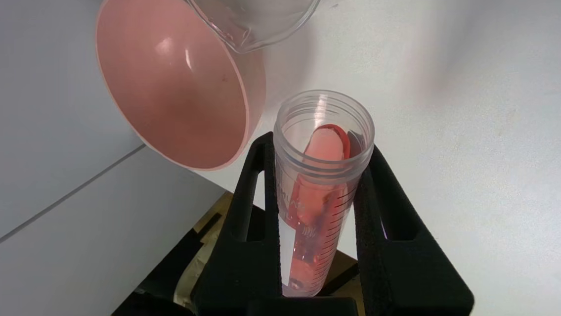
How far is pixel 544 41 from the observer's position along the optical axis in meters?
0.184

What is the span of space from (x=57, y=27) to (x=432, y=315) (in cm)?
35.5

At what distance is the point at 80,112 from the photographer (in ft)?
1.143

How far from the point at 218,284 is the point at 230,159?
0.631ft

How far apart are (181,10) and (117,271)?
0.502 metres

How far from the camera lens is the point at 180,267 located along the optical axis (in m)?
0.991

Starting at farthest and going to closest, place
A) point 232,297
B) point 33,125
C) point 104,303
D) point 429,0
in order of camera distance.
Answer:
1. point 104,303
2. point 33,125
3. point 429,0
4. point 232,297

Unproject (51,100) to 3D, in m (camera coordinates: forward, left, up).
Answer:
(0.311, 0.223, 0.056)

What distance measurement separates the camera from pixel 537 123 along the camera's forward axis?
20.9 centimetres

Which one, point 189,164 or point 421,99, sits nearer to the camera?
point 421,99

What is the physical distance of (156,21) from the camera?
265mm

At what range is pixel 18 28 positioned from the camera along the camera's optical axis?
26.1 cm

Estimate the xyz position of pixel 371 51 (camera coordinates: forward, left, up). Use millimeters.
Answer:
(236, -69, 80)

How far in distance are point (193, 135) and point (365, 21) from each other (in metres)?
0.183

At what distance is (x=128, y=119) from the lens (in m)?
0.293

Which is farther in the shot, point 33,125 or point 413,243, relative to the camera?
point 33,125

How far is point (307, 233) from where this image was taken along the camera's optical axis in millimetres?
122

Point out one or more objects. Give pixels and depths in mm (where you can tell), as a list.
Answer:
- pink bowl (171, 77): 306 mm
- container (254, 17)
